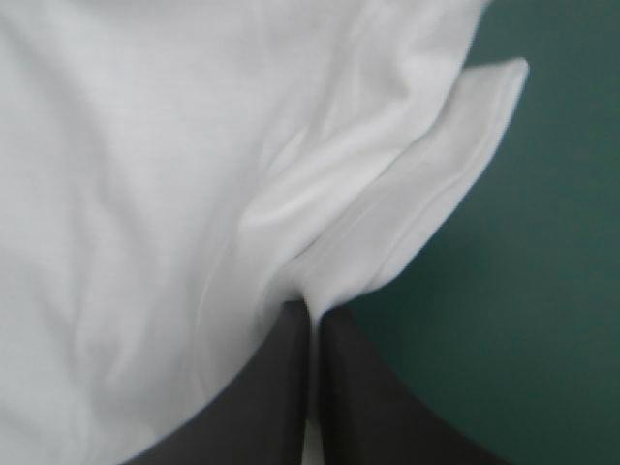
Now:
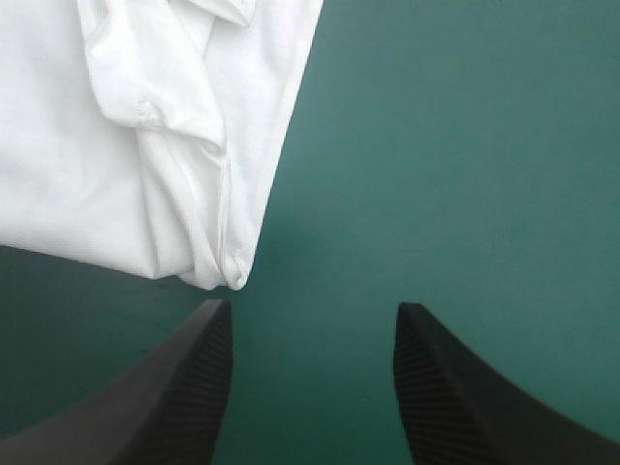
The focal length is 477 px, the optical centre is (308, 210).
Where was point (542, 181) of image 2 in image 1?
out of view
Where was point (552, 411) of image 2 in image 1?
on the gripper
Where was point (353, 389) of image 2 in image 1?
out of view
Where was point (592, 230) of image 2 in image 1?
out of view
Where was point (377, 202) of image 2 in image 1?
out of view
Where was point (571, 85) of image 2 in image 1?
out of view
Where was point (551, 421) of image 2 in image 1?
on the gripper
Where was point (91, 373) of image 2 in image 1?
out of view
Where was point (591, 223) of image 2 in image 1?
out of view
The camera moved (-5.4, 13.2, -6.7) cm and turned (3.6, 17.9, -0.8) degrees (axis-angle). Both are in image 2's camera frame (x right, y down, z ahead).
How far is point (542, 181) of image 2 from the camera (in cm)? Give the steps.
Same point in image 1: out of view, so can't triangulate
Depth by eye ≈ 28.2 cm
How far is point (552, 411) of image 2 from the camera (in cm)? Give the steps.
Same point in image 1: it moves with the camera, so can't triangulate
Depth by eye ≈ 7.5 cm
